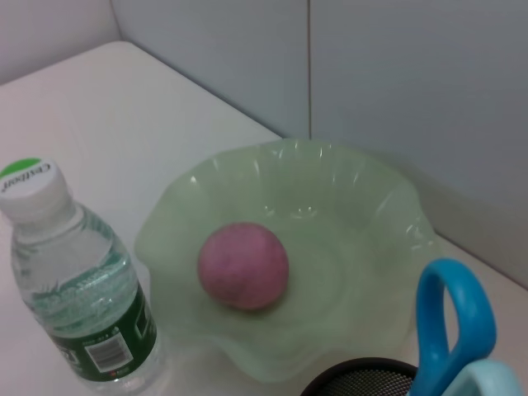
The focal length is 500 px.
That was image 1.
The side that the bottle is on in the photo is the left.
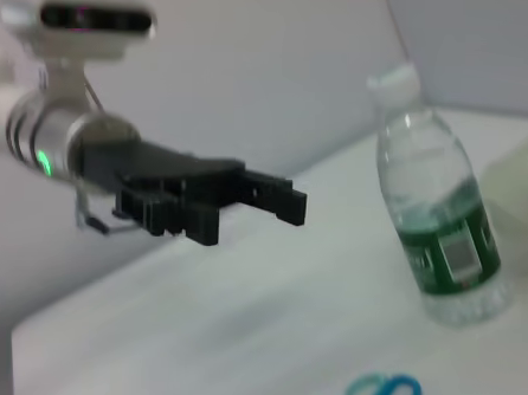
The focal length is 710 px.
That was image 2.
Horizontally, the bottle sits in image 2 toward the right.
